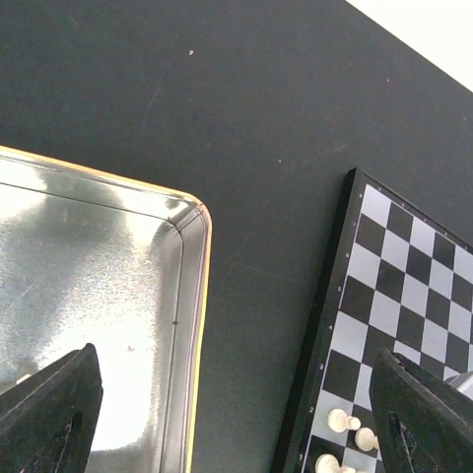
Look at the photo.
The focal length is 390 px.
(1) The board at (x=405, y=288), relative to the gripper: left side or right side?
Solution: Right.
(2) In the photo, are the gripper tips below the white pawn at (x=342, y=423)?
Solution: No.
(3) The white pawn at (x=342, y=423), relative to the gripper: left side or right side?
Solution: Right.
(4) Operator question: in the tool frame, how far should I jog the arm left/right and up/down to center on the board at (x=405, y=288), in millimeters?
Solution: Right: 151 millimeters, down: 120 millimeters.
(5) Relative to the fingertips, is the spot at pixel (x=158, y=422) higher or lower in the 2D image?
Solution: Lower.
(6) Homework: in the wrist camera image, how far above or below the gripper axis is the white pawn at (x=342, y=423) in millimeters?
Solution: Down: 171 millimeters.
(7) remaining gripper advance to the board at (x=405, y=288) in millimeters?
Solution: About 227 millimeters.
